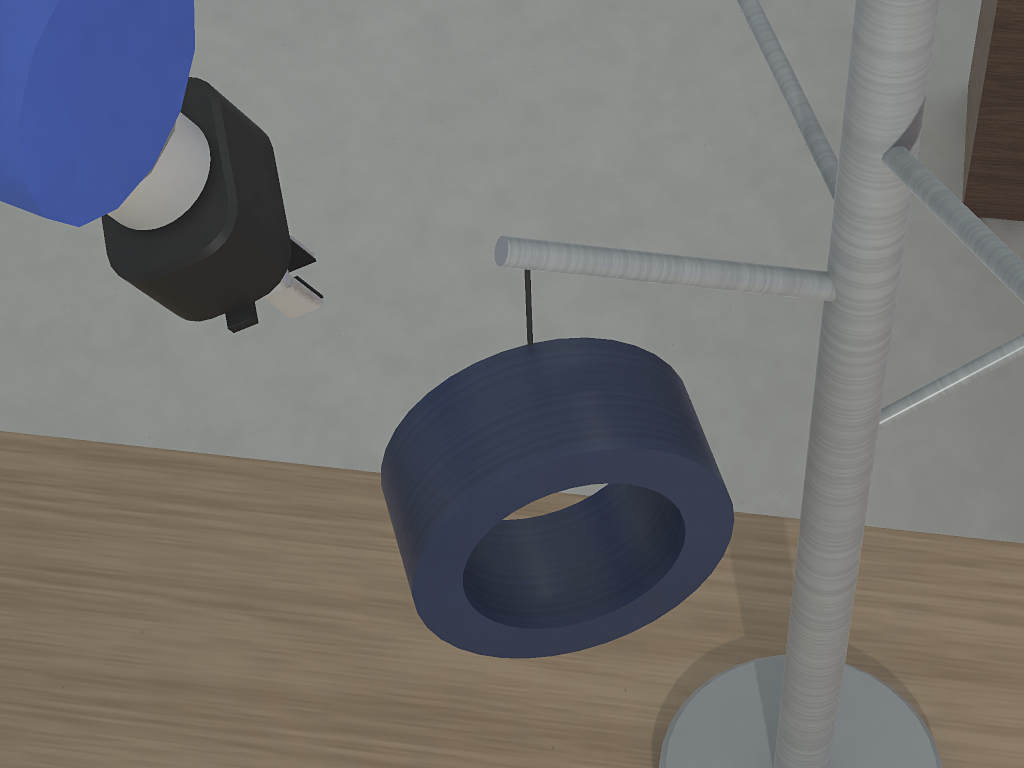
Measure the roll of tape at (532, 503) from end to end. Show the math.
Physical size ≈ 10.6 cm
Edge pixels: (398, 544), (710, 450)
Size in the image = sqrt((710 - 398)^2 + (544 - 450)^2) = 326 px
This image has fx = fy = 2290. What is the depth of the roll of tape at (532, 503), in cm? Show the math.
Distance = focal length * physical size / size in the image = 2290 * 10.6 / 326 = 74.5 cm
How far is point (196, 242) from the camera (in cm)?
89.1
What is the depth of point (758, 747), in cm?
100.6
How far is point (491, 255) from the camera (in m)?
2.474
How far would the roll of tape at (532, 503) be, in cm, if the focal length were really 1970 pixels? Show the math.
Distance = focal length * physical size / size in the image = 1970 * 10.6 / 326 = 64.1 cm
